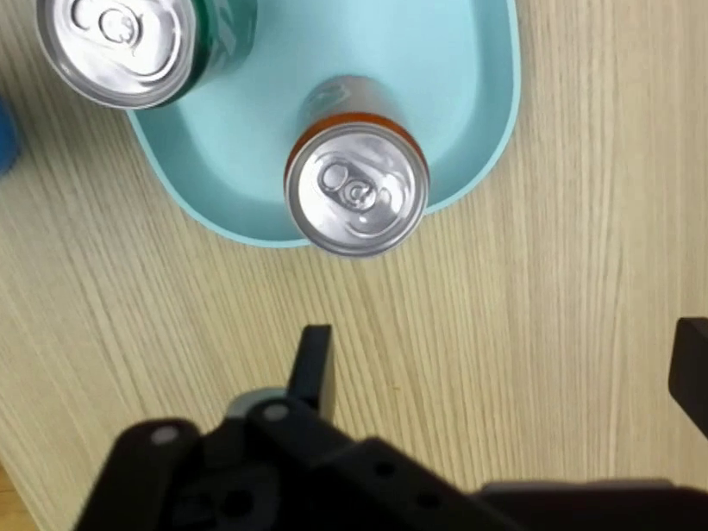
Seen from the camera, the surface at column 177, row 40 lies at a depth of 22 cm.
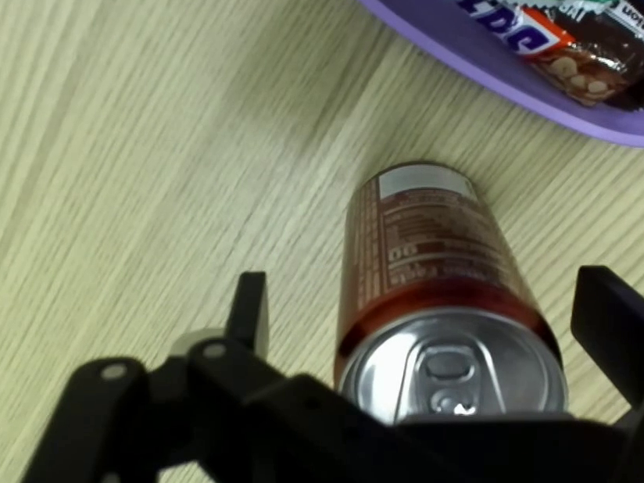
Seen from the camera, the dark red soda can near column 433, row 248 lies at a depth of 16 cm.
